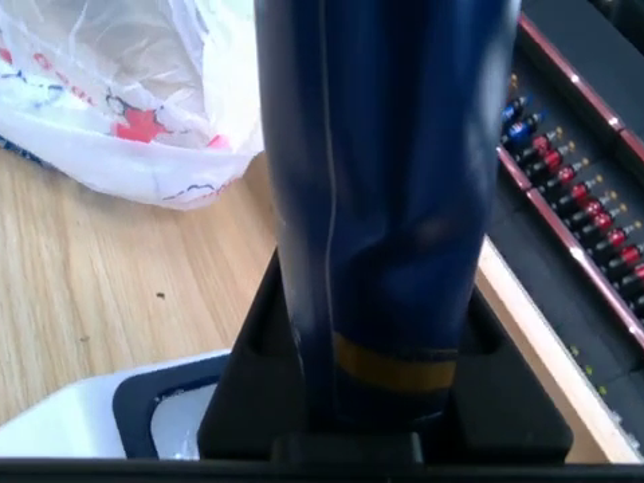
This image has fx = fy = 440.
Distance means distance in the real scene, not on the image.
Question: Let me check the distance from the spot at (77, 285) to the spot at (531, 59). Use a full sentence.
Answer: The estimated distance from the spot at (531, 59) to the spot at (77, 285) is 2303 mm.

Question: Which is closer to the camera if you compare the spot at (77, 285) and the scanner at (129, 411)? Use a full sentence.
Answer: Depth-wise, of the spot at (77, 285) and the scanner at (129, 411), the nearer is the scanner at (129, 411).

Question: How far does the camera sit from the spot at (531, 59)? Use a full sentence.
Answer: From where the picture was taken, the spot at (531, 59) is about 2048 mm away.

